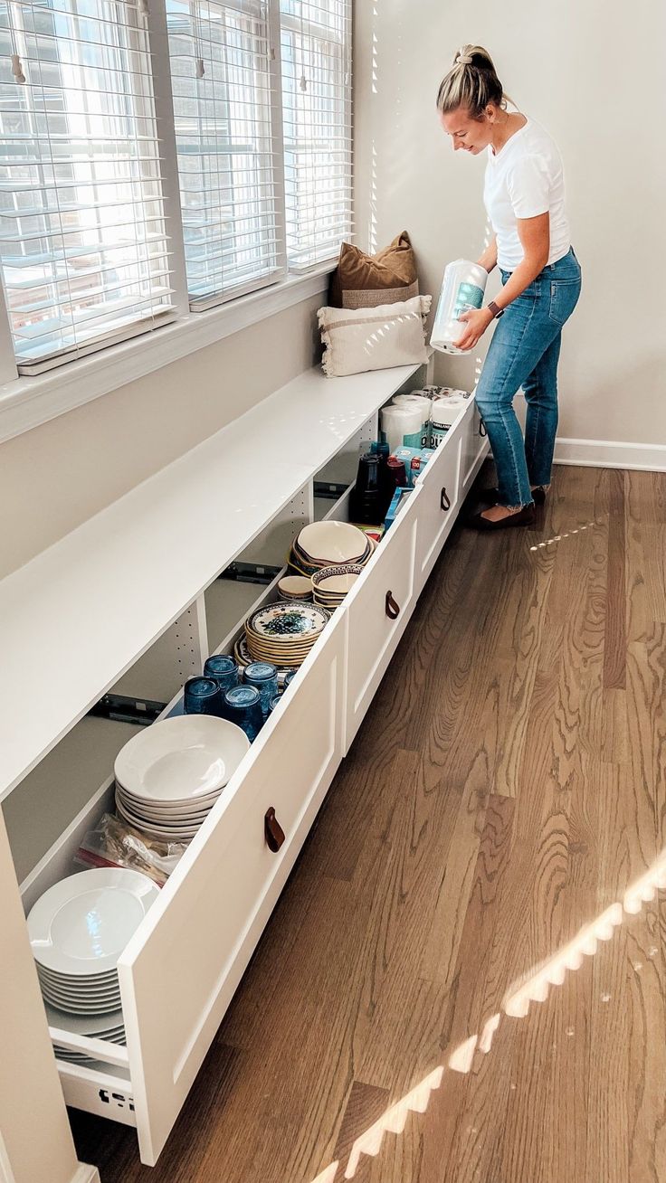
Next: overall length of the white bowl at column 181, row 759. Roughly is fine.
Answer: Around 1 foot
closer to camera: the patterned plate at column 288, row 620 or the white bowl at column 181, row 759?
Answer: The white bowl
